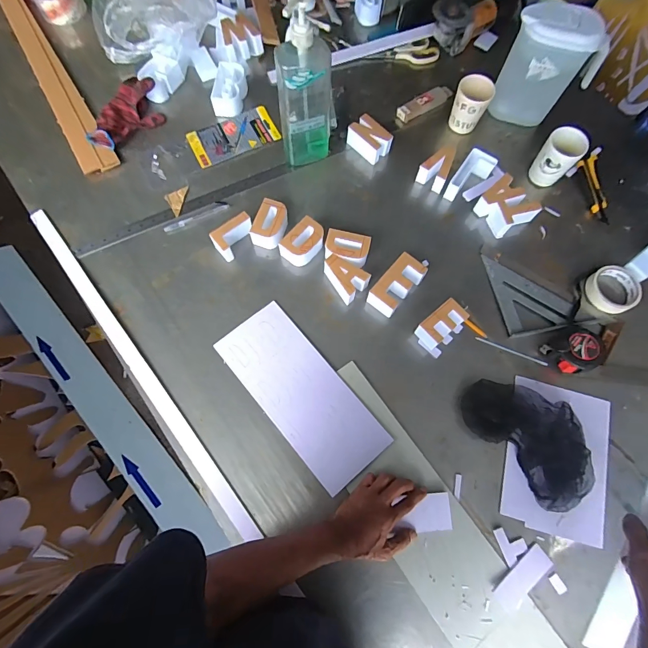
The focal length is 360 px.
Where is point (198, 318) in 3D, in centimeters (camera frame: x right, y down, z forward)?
(-23.3, -0.7, 67.1)

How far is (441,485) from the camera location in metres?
0.582

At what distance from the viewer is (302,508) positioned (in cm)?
57.0

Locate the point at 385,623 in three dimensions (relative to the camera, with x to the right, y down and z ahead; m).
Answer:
(0.096, 0.463, 0.520)

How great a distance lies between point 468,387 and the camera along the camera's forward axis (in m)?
0.644

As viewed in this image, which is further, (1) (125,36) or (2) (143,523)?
(2) (143,523)

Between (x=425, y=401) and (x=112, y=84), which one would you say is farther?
(x=112, y=84)

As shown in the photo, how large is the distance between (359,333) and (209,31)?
0.818m

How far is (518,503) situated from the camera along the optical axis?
579 millimetres

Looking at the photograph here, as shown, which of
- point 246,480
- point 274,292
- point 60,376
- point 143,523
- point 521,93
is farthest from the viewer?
point 60,376

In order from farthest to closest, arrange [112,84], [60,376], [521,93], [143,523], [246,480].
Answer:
[60,376] > [143,523] > [112,84] > [521,93] > [246,480]

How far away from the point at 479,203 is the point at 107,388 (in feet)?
4.542

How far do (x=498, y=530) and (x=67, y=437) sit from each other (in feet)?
4.406

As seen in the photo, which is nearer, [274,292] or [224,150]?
[274,292]

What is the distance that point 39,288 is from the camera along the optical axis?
4.835 feet

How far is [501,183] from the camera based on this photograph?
0.752 m

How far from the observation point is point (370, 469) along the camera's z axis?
586mm

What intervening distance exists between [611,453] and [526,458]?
0.611ft

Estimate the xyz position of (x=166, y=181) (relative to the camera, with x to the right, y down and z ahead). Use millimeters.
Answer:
(-333, -298, 784)

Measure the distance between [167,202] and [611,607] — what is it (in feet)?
3.249

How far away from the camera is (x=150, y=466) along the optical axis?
1.235 m

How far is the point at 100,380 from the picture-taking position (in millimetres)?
1364

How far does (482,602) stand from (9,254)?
196.8 centimetres
